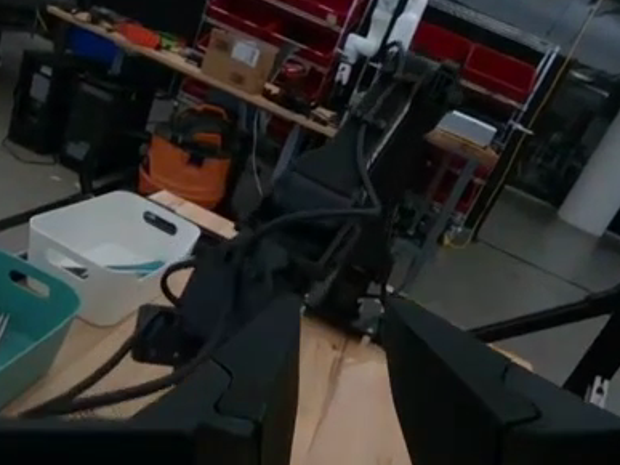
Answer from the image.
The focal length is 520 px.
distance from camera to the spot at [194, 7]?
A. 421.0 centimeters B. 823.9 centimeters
A. 421.0 centimeters
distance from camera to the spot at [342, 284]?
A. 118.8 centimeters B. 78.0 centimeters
B. 78.0 centimeters
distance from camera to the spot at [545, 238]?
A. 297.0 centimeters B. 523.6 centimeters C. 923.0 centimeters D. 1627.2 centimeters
B. 523.6 centimeters
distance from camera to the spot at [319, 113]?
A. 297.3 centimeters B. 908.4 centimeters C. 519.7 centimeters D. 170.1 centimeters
A. 297.3 centimeters
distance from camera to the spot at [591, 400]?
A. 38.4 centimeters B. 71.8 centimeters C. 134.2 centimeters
B. 71.8 centimeters
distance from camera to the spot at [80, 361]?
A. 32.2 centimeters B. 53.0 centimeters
B. 53.0 centimeters
